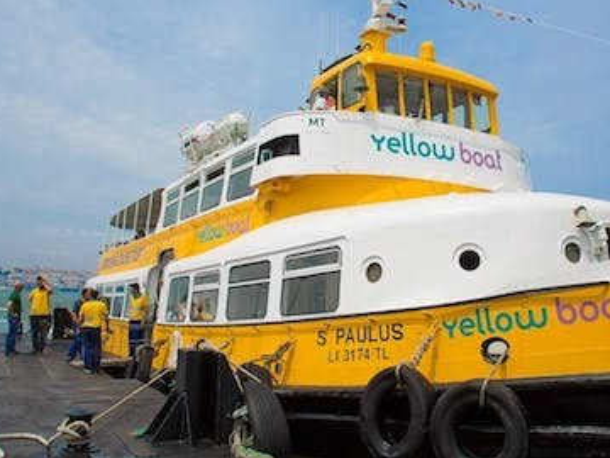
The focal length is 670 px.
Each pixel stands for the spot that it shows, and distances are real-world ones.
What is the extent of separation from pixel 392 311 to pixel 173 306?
17.3ft

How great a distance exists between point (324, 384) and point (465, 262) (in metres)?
1.83

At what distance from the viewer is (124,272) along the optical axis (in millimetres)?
15912

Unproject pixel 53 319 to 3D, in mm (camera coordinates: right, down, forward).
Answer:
(-8052, 2920, 22319)

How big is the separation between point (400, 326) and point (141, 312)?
310 inches

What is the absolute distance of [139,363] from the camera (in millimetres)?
11011

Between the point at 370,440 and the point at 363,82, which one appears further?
the point at 363,82

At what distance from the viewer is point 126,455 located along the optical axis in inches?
220

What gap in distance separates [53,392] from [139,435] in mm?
3397

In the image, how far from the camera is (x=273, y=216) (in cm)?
914

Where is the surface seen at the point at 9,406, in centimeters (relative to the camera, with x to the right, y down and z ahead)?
(-336, 203, 798)

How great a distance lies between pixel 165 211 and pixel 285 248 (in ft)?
22.3

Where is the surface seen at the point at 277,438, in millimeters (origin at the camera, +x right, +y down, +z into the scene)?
(-237, 1833, 5881)

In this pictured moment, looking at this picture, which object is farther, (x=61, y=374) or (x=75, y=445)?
(x=61, y=374)

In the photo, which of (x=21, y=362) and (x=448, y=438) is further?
(x=21, y=362)

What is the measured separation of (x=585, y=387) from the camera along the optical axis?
4860mm

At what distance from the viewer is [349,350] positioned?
637 centimetres

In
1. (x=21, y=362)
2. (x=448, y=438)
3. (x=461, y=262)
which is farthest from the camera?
(x=21, y=362)

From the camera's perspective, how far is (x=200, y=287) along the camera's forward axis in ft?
31.0

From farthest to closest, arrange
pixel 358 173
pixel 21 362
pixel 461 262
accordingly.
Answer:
pixel 21 362 > pixel 358 173 > pixel 461 262

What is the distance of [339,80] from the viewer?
9916mm

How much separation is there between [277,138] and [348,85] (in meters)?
1.47

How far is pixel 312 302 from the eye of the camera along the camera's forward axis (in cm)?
700
